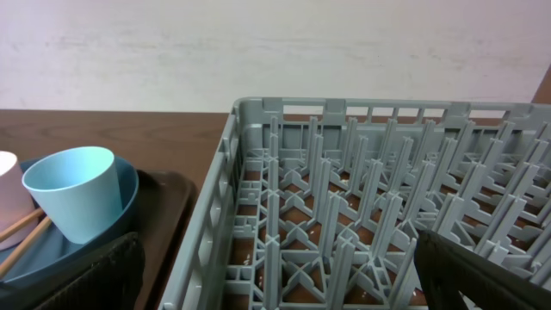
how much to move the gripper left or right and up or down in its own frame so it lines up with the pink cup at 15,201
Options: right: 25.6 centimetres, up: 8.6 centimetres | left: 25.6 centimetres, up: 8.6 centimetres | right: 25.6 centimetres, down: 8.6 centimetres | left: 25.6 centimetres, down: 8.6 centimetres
left: 25.6 centimetres, down: 8.6 centimetres
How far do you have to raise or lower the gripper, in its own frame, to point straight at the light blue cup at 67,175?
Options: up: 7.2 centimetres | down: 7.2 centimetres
down: 7.2 centimetres
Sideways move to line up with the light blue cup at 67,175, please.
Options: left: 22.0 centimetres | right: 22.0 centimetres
left: 22.0 centimetres
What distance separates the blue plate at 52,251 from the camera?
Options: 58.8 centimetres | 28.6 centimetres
28.6 centimetres
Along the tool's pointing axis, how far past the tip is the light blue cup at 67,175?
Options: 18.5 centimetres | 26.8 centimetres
18.5 centimetres
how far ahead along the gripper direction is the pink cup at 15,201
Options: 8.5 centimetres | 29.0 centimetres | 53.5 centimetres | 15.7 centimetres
15.7 centimetres
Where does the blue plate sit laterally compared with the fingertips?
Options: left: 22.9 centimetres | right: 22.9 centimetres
left: 22.9 centimetres
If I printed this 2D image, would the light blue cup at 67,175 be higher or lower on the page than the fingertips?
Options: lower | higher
higher
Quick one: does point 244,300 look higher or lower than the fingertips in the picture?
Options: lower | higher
lower
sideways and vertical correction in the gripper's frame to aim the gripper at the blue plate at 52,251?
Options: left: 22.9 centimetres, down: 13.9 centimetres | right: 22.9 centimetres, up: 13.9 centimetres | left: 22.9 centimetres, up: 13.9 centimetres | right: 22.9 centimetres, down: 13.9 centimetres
left: 22.9 centimetres, down: 13.9 centimetres
